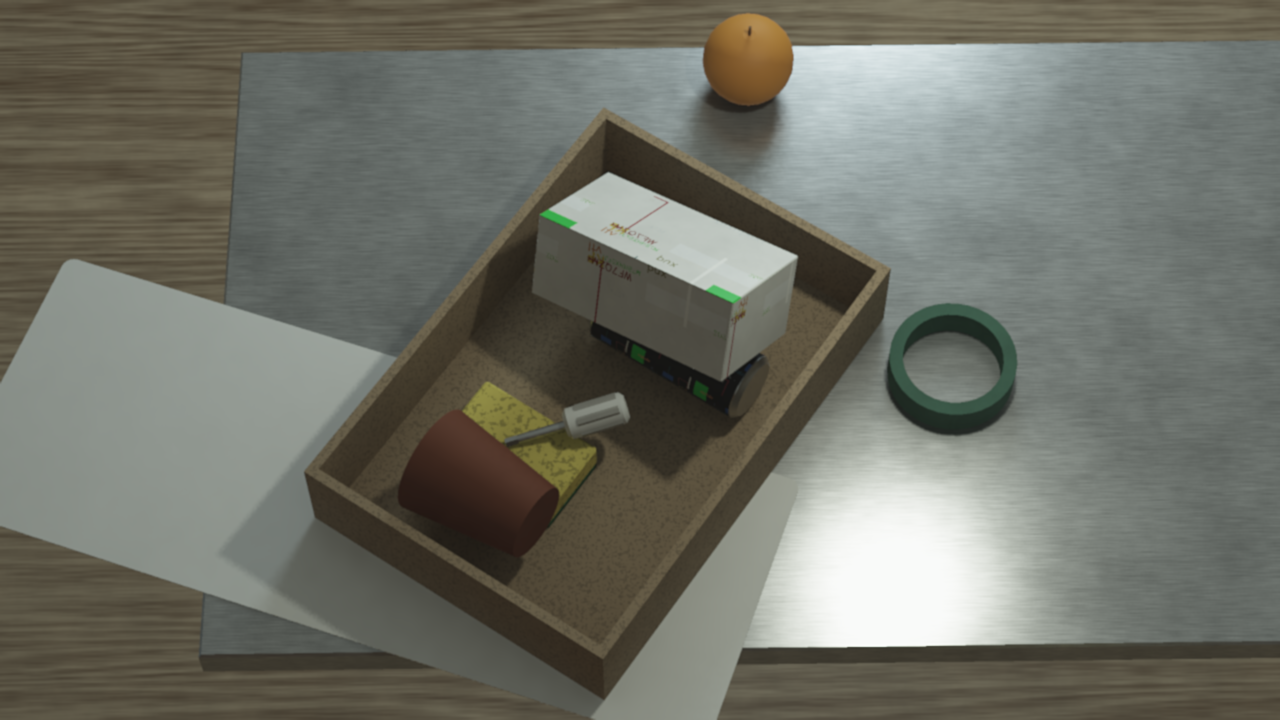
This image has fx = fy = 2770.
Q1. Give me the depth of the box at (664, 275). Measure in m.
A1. 1.98 metres.

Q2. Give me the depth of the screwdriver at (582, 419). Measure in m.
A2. 2.03 metres.

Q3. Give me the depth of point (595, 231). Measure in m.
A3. 2.01 metres.

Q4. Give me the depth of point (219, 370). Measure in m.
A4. 2.11 metres.

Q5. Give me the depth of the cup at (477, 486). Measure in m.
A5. 1.96 metres.

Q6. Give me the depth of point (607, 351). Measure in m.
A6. 2.12 metres.

